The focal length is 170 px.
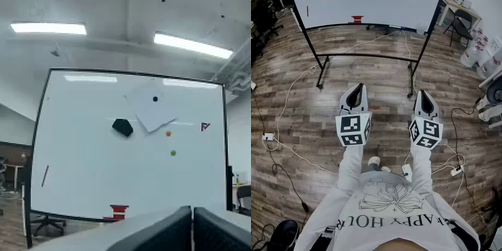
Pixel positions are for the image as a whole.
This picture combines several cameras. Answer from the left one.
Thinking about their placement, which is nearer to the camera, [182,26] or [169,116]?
[169,116]

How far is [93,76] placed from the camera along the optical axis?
112.9cm

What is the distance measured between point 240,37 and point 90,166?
3.569m

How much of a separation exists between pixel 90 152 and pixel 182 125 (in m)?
0.564

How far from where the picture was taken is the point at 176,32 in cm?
303.7

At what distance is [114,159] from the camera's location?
0.986 metres

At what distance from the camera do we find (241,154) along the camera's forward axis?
133.33 inches

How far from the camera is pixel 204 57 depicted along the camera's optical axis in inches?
129.28

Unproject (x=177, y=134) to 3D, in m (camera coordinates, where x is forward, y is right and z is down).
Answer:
(0.969, 0.308, 0.058)

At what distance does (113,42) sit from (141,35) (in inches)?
23.34

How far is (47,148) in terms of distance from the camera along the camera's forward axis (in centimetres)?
105.6

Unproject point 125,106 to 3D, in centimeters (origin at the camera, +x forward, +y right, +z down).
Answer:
(105.1, 0.2, -11.8)

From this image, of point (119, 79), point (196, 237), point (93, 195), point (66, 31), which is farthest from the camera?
point (66, 31)

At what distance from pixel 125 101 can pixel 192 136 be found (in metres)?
0.461

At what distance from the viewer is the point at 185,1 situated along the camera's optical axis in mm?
2326

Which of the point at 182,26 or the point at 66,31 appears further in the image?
the point at 182,26

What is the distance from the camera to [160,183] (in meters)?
0.918
